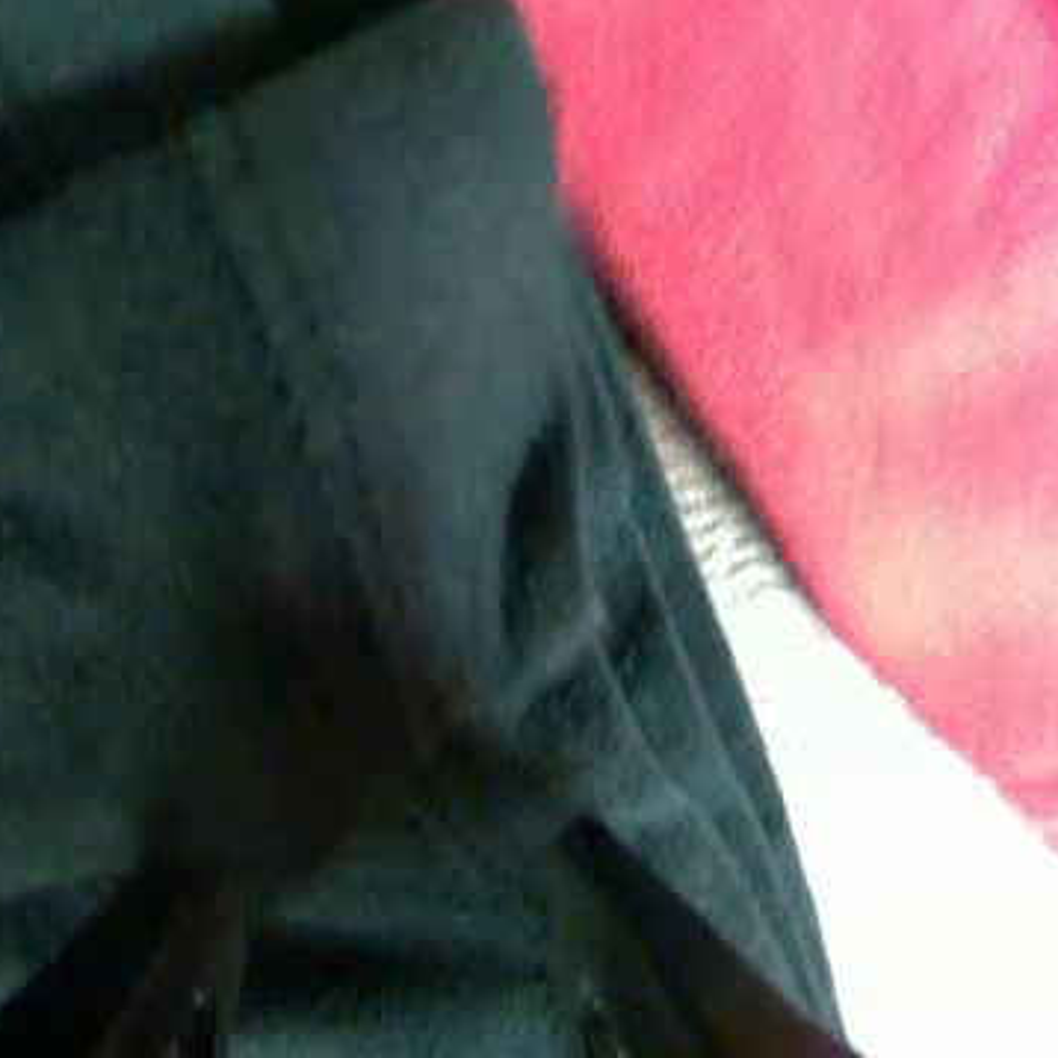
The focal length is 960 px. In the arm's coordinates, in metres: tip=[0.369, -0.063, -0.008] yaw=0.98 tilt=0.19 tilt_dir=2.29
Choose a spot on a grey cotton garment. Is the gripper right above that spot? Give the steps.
Grey cotton garment: pixel (33, 332)
Where the gripper would land: (394, 875)
Gap right in the image ~ -0.029 m
Gap up in the image ~ 0.053 m
Image right, in the arm's axes = (cos(yaw), sin(yaw)) = (cos(0.98), sin(0.98)) = (0.557, 0.830)
Image up, in the arm's axes = (-sin(yaw), cos(yaw)) = (-0.830, 0.557)
Move = gap right * image right + gap up * image up = -0.029 * (0.557, 0.830) + 0.053 * (-0.830, 0.557) = (-0.060, 0.005) m
Goal = tip + move = (0.369, -0.063) + (-0.060, 0.005) = (0.309, -0.058) m
Distance to move = sqrt((-0.060)**2 + 0.005**2) = 0.060 m
Lined up (within 0.02 m)? 0.060 >= 0.02, so no
